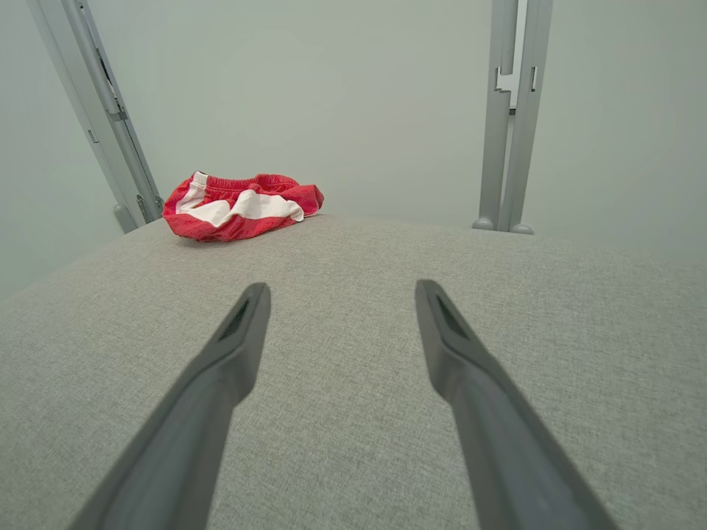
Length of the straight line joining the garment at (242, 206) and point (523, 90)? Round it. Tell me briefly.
About 47 centimetres, straight-line.
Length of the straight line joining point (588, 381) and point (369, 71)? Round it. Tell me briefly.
About 64 centimetres, straight-line.
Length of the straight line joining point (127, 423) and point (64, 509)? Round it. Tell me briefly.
About 6 centimetres, straight-line.
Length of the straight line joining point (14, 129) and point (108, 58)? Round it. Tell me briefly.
About 31 centimetres, straight-line.
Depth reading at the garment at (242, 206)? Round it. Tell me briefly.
44 centimetres, roughly.
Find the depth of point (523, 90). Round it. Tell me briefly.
I'd estimate 58 centimetres.
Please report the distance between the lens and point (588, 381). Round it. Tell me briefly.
Depth: 22 centimetres.
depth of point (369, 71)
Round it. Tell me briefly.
About 68 centimetres.
